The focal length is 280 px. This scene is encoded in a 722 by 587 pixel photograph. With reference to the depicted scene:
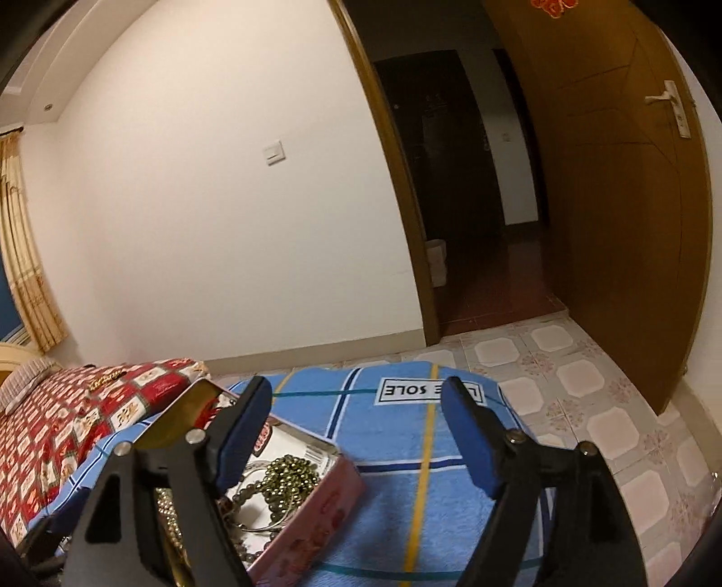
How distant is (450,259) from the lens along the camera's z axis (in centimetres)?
225.0

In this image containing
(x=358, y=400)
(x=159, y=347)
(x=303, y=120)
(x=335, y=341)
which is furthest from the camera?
(x=159, y=347)

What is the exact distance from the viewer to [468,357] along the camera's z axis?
1132 millimetres

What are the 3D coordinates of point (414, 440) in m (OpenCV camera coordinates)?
(0.045, 0.094, 0.178)

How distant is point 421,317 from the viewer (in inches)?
49.80

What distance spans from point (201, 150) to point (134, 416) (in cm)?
119.2

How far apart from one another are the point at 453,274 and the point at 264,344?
4.661ft

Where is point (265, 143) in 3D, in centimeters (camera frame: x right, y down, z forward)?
(-36.9, -70.2, 98.2)

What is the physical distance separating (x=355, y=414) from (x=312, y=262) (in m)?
1.043

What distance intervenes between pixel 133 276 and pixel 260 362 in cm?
102.2

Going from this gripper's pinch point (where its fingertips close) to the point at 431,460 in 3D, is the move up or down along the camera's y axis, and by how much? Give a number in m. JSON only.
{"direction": "down", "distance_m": 0.065}

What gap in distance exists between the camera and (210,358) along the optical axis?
154.4 cm

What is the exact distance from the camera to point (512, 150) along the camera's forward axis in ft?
6.781

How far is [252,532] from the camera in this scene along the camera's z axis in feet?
0.452

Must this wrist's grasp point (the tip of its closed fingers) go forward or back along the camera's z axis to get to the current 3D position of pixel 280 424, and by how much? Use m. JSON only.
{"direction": "forward", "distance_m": 0.061}

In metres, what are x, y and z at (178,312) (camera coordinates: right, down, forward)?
(-1.040, 0.023, 1.416)

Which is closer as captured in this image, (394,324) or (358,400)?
(358,400)

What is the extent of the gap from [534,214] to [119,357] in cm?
420.8

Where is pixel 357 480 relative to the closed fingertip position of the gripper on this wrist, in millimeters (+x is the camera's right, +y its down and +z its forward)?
(2, 71, 20)

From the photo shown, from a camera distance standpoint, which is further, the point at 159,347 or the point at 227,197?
the point at 159,347

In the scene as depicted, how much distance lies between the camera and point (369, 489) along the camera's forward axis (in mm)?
155

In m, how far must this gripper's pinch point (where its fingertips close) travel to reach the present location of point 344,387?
0.129

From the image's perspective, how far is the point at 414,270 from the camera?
1.168 metres

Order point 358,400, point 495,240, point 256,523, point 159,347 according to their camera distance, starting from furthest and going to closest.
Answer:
point 495,240 → point 159,347 → point 358,400 → point 256,523

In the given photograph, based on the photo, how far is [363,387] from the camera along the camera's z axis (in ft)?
0.806

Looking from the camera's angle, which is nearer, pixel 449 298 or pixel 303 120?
pixel 303 120

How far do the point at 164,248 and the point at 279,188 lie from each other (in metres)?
0.768
